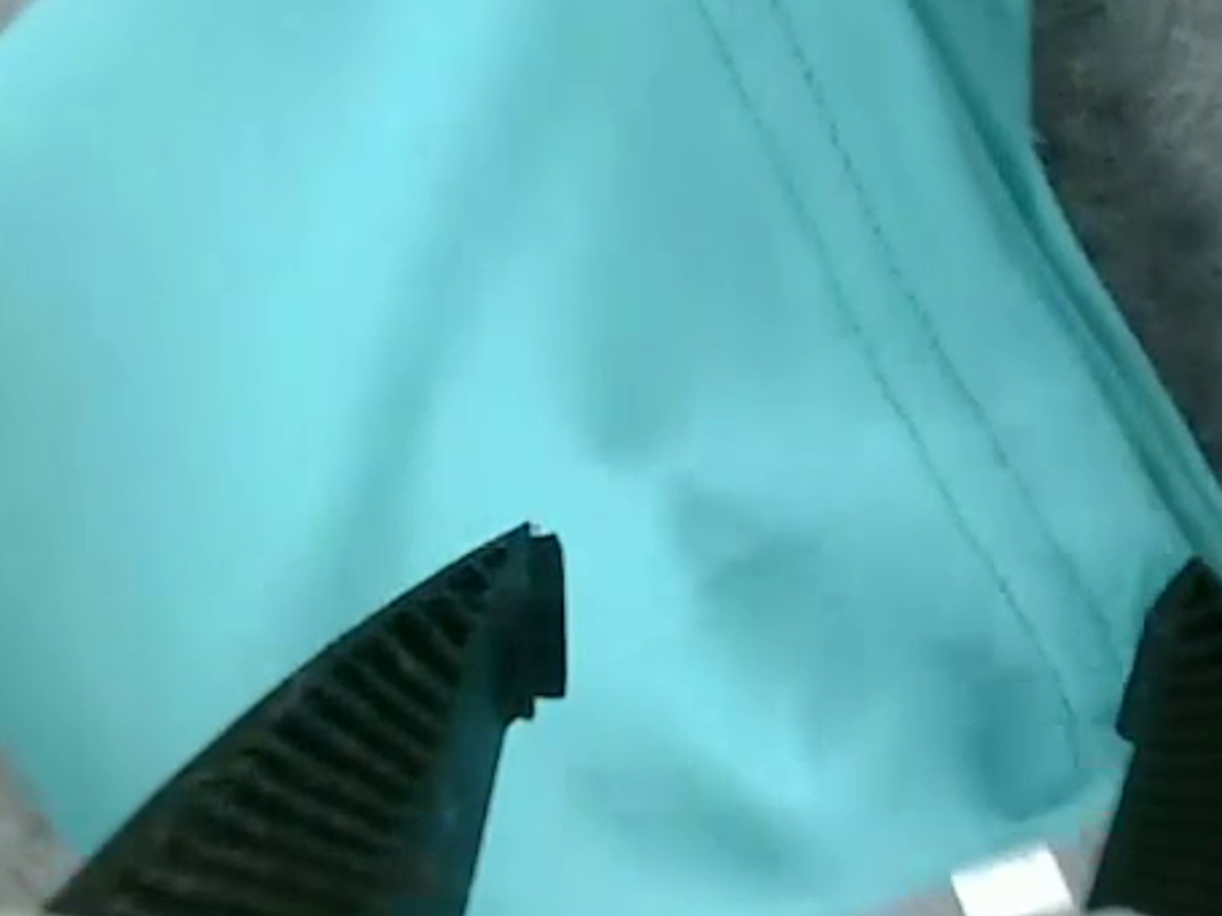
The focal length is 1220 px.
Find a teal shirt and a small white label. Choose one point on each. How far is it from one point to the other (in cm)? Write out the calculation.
Teal shirt: pixel (465, 261), depth ~ 15.0 cm
Small white label: pixel (1011, 887), depth ~ 16.9 cm
Offset across the image ~ 11.1 cm
Depth offset = 16.9 - 15.0 = 1.9 cm
Distance = sqrt(offset across the image**2 + depth offset**2) = sqrt(11.1**2 + 1.9**2) = 11.3 cm
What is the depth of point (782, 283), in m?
0.141
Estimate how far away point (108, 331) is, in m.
0.167
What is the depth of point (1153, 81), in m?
0.131
